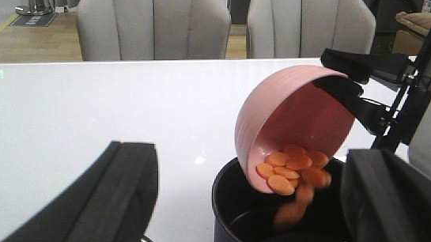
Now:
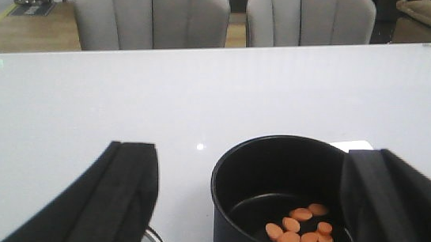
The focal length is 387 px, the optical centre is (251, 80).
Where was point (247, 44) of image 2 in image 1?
[248, 56]
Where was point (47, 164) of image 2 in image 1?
[47, 174]
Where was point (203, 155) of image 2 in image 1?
[203, 168]
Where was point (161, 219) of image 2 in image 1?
[161, 231]
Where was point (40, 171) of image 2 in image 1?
[40, 182]
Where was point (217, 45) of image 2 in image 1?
[218, 56]
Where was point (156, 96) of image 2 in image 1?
[157, 107]
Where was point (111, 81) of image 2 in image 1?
[112, 92]
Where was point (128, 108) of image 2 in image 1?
[129, 119]
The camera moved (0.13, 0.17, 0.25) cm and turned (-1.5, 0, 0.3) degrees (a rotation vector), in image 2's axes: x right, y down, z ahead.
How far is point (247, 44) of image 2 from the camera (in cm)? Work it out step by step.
In image 1: (248, 56)
Lens distortion: small
Corrected for the turn = (248, 56) rotated by (1.5, 0, -0.3) degrees = (248, 46)
Shift in y = 46 - 44 = 2 px, too small to triangulate
Depth ≈ 131.8 cm
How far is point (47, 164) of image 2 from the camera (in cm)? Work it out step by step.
In image 1: (47, 174)
Lens distortion: small
Corrected for the turn = (47, 174) rotated by (1.5, 0, -0.3) degrees = (49, 164)
Shift in x = 49 - 47 = 2 px, too small to triangulate
Depth ≈ 51.9 cm
